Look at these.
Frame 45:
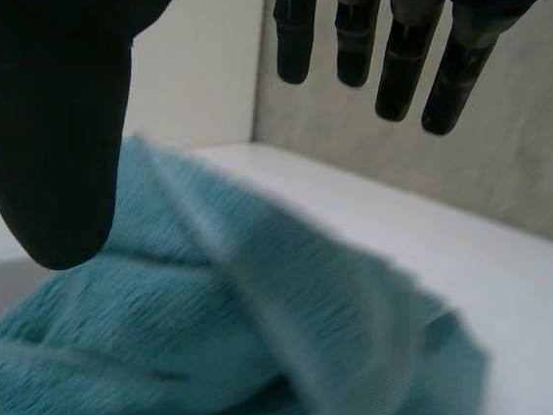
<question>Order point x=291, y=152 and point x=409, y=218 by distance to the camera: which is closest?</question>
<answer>point x=409, y=218</answer>
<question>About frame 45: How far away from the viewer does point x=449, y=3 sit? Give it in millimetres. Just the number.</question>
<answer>606</answer>
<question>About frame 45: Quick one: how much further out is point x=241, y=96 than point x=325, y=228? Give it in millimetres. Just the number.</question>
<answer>376</answer>
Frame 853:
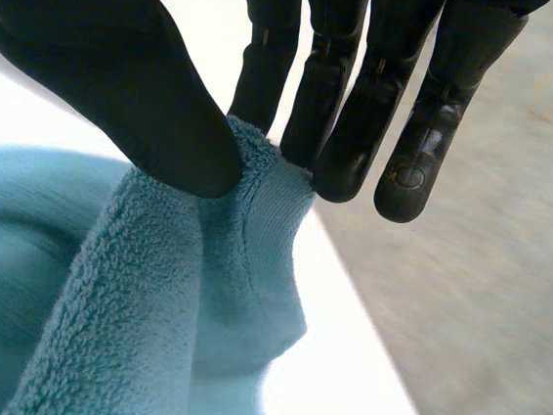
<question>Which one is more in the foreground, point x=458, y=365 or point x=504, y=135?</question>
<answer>point x=458, y=365</answer>
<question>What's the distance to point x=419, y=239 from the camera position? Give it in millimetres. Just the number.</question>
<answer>645</answer>
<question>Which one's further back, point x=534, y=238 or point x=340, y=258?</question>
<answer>point x=340, y=258</answer>
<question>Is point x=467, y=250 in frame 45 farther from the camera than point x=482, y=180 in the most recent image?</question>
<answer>no</answer>
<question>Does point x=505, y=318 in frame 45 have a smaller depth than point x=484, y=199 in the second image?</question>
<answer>yes</answer>
